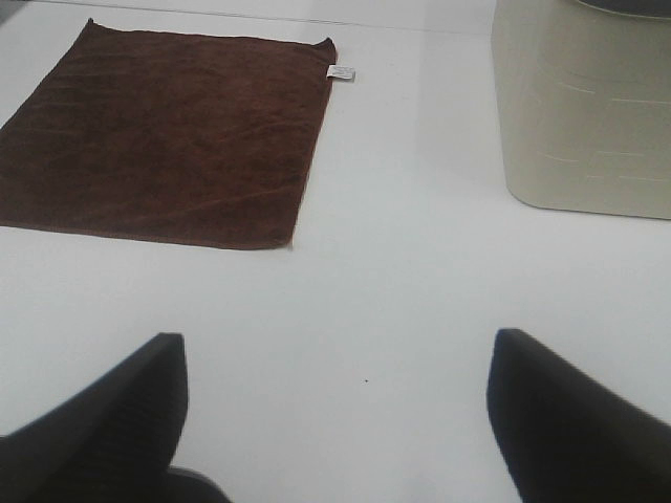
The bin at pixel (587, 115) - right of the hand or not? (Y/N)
Y
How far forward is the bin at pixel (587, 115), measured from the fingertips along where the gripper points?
0.272 meters
